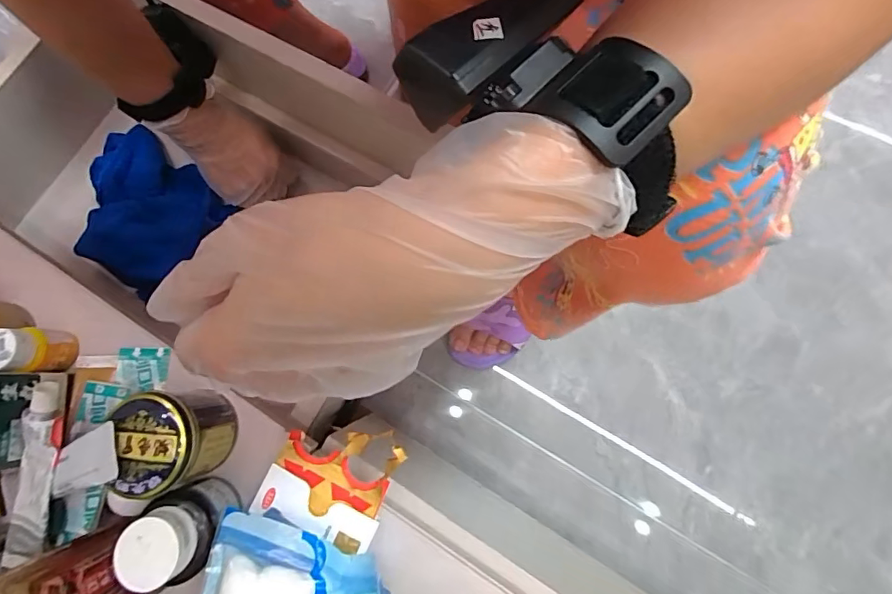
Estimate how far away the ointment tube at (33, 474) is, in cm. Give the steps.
Edges: (48, 378), (21, 564)
Actual size ≈ 10.3 cm
Size in the image = sqrt((48 - 21)^2 + (564 - 378)^2) = 188 px
Focal length ≈ 500 px
Distance = focal length * actual size / size in the image = 500 * 10.3 / 188 = 27.4 cm
